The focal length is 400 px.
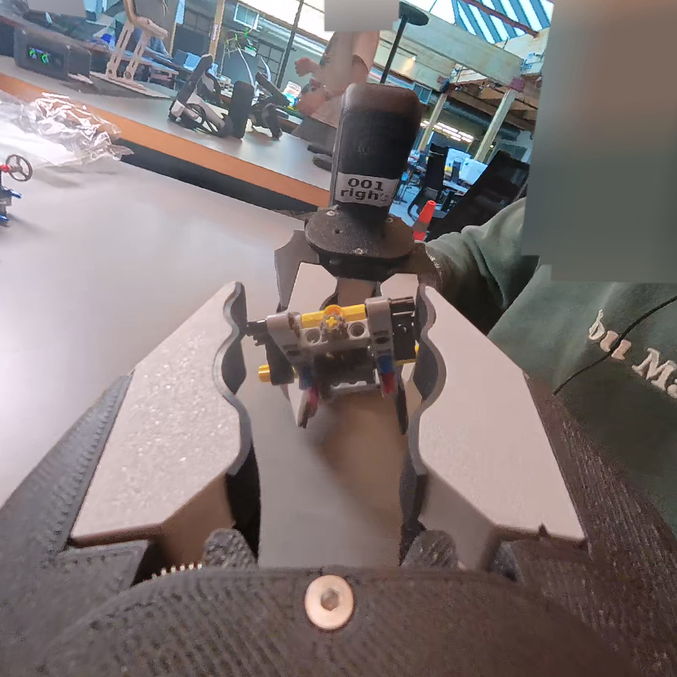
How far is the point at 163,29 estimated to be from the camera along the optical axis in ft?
3.463

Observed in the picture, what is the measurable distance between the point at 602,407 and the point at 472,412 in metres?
0.183

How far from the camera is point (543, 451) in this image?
0.249ft

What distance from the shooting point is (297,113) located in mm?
1387

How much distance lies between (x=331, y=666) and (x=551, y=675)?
24 millimetres

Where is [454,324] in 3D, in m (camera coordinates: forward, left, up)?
(0.111, -0.032, 0.004)

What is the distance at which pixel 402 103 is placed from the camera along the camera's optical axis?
21.0cm

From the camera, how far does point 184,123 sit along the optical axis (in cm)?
77.8

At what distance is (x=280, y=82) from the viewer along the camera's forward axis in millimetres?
4206

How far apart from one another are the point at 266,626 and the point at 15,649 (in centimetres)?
3.1

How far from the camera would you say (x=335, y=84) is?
1236mm

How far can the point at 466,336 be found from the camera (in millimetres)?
106

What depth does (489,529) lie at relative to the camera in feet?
0.209

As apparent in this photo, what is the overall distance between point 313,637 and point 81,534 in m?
0.039

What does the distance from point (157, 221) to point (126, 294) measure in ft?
0.639

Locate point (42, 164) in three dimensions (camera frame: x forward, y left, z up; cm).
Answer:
(43.7, 32.7, 19.4)

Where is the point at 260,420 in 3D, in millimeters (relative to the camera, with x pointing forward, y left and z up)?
(256, 49, -51)
